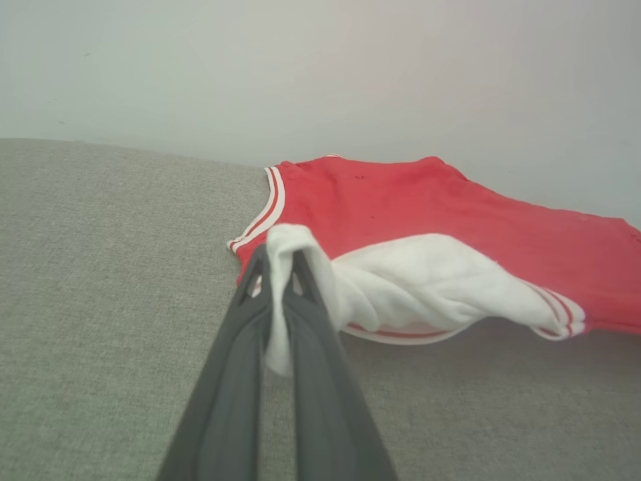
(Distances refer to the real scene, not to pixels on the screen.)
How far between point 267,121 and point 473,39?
12.12 inches

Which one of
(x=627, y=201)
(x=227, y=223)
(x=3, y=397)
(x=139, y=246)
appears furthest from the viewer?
(x=627, y=201)

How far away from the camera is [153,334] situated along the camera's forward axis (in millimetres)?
179

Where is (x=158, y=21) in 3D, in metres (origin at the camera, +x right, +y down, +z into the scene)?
(-0.214, -0.290, 0.400)

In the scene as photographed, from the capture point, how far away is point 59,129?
0.48 metres

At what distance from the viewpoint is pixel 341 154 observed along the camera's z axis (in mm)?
538

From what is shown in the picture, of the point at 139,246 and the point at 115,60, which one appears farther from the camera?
the point at 115,60

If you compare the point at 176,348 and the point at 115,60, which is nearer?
the point at 176,348

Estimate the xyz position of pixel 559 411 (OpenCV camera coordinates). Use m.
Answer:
(0.143, 0.102, 0.205)

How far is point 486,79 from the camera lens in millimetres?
480

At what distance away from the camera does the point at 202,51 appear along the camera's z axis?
427 mm

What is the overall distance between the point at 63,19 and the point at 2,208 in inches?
12.97

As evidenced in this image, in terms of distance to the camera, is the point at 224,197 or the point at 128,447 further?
the point at 224,197

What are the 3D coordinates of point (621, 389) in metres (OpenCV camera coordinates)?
(0.202, 0.100, 0.228)

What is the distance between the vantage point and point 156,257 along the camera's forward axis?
0.22 m

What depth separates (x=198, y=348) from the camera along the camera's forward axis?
0.18 meters

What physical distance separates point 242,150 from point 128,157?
0.22m

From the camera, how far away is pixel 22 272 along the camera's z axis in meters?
0.19

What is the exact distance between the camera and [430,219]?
0.34 metres

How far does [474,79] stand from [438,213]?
0.26m

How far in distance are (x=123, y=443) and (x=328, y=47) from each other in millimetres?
473

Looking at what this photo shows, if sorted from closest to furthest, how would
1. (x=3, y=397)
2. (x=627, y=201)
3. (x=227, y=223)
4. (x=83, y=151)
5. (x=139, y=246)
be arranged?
(x=3, y=397)
(x=139, y=246)
(x=227, y=223)
(x=83, y=151)
(x=627, y=201)

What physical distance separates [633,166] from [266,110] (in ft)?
2.12
